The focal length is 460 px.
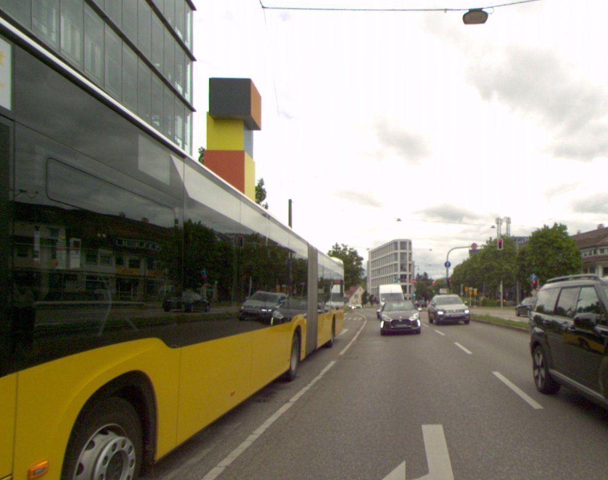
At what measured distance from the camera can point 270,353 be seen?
275 inches

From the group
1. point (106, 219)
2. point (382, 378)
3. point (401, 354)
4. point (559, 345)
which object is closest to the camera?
point (106, 219)

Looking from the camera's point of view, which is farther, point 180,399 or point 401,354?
point 401,354

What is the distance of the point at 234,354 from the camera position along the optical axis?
545 cm

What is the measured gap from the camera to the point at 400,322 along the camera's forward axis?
18.3 metres

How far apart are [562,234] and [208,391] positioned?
197 ft

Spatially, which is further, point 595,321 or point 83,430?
point 595,321

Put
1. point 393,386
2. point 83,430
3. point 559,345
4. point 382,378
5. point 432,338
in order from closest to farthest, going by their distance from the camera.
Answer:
point 83,430 < point 559,345 < point 393,386 < point 382,378 < point 432,338

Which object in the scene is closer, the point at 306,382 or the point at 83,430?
the point at 83,430

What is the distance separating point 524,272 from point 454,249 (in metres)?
29.7

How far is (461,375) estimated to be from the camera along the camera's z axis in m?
8.94

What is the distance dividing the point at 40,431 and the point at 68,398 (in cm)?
26

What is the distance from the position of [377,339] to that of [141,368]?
1536 cm

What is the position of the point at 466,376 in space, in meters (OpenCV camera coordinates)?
(3.37, 2.80, 8.77)

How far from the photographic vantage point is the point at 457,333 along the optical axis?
1871 cm

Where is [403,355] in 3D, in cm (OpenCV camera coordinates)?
(289, 325, 1252)

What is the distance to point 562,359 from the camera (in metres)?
5.15

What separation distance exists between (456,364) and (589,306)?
20.3 ft

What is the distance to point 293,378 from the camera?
8.91 metres

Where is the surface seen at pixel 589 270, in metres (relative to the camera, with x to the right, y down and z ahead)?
(40.64, 3.90, 58.29)

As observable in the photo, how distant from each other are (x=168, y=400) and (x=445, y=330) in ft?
60.0

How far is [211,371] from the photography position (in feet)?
15.8

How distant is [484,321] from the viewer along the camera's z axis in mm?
23223
